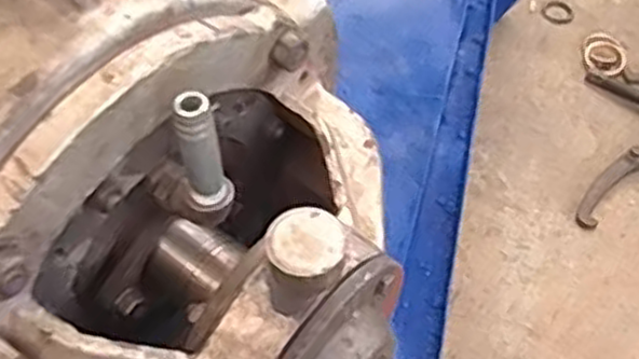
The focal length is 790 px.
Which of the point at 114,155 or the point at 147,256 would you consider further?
the point at 147,256

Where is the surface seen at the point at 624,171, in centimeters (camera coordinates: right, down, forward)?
(47.8, -1.2, 121.1)

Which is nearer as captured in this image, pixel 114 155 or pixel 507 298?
pixel 114 155

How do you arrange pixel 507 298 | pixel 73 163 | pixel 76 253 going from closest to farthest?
pixel 73 163, pixel 76 253, pixel 507 298

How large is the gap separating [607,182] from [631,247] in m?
0.115

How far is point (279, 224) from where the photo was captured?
43.4 cm

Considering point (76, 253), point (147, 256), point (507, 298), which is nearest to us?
point (76, 253)

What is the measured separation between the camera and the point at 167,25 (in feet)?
1.530

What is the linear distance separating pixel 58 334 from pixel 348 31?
2.331 ft

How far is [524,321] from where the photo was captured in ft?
3.447

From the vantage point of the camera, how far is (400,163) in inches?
36.36

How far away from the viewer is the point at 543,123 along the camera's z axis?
130.3cm

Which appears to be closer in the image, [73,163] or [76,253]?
[73,163]

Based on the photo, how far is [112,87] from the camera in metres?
0.431

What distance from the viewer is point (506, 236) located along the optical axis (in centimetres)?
114.7

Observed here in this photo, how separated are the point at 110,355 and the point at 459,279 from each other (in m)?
0.718

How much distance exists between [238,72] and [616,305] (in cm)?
76.8

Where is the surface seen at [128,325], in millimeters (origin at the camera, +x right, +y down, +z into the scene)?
(-126, 97, 538)

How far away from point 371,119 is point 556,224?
0.375m

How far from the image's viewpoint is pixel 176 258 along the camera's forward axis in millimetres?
535

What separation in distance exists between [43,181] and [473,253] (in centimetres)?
79.7

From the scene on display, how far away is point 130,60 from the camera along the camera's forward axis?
1.446 ft

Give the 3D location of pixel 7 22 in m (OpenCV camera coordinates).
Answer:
(-0.165, -0.084, 0.439)
